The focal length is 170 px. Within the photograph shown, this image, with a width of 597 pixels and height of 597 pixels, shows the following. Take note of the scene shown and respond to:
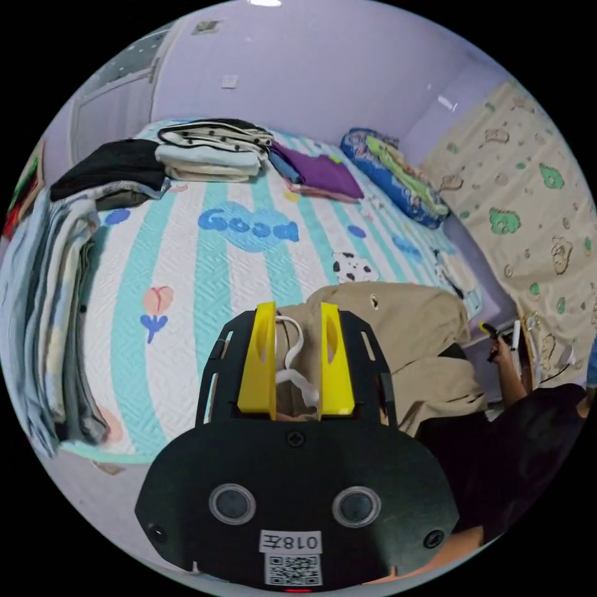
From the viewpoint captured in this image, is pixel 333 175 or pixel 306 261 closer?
pixel 306 261

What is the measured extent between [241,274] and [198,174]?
1.271 ft

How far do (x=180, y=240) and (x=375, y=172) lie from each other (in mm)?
1315

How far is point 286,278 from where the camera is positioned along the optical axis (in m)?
0.359

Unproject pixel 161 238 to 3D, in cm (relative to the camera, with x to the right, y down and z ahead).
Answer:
(-28.6, -13.3, 27.6)

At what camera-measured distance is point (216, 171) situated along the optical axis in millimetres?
392

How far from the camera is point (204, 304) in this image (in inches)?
10.29

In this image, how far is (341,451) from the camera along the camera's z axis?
0.043m

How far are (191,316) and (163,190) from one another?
1.243 feet

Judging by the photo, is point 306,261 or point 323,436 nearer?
point 323,436

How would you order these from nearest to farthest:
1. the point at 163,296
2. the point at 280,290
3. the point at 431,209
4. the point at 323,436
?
the point at 323,436 < the point at 163,296 < the point at 280,290 < the point at 431,209

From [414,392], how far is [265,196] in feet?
2.299

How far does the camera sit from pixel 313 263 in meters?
0.410

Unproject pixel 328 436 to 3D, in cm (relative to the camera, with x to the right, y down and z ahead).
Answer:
(0.9, 4.4, 4.7)

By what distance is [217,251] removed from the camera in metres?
0.322

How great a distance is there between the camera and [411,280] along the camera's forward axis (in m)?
0.578

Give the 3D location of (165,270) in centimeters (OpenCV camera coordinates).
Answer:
(-24.2, -5.9, 25.3)

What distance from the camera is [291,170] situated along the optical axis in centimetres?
51.0

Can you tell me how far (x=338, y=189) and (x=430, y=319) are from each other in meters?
0.577

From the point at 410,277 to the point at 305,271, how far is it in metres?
0.447

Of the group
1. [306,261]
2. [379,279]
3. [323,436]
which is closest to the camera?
[323,436]

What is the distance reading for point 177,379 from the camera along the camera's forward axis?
0.638 feet
